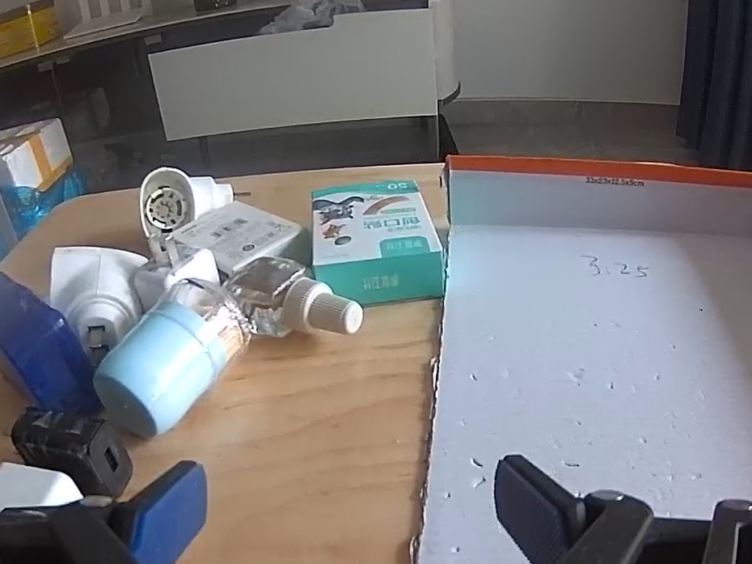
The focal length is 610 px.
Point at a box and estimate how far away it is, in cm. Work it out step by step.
Position in the image: (376, 248)
Opposite edges: (313, 250), (438, 236)
Apparent span = √((438 − 313)² + (250 − 236)²) = 126 px
Actual span ≈ 7.0 cm
Distance from the camera = focal length × actual span ÷ apparent span = 610 × 7.0 ÷ 126 = 33.9 cm
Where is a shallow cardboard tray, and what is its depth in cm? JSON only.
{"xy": [663, 335], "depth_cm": 28.4}
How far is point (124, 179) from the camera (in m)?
1.647
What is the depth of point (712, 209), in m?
0.348
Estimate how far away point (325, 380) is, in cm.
29.0
